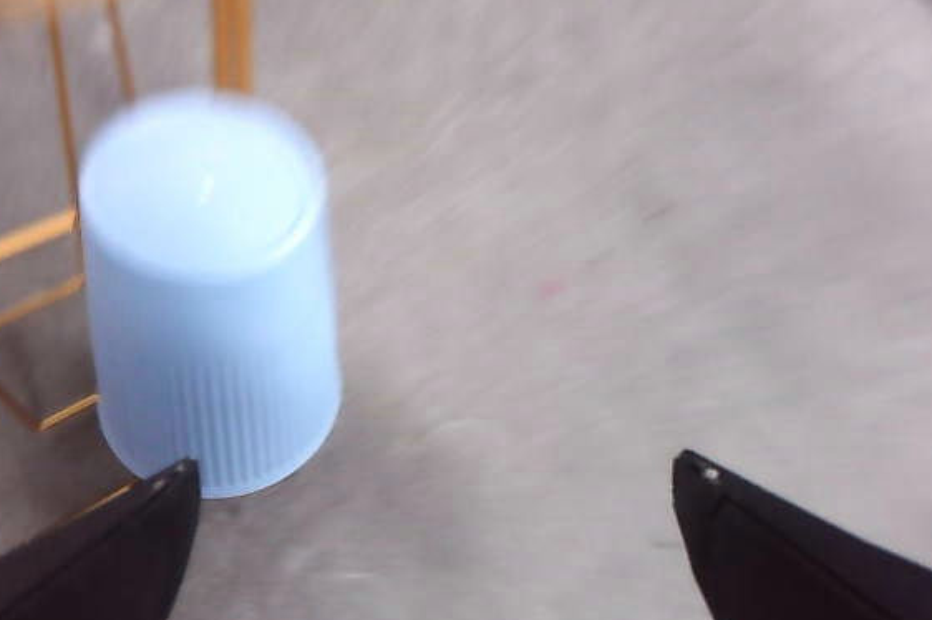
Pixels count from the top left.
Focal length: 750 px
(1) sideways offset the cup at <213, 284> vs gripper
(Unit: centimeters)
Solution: 5.3 cm to the left
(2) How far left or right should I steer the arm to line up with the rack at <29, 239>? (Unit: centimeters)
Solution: 18.0 cm to the left
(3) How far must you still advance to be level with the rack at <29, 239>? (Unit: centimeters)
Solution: approximately 21.1 cm
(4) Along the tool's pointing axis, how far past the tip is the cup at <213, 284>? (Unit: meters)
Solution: approximately 0.053 m
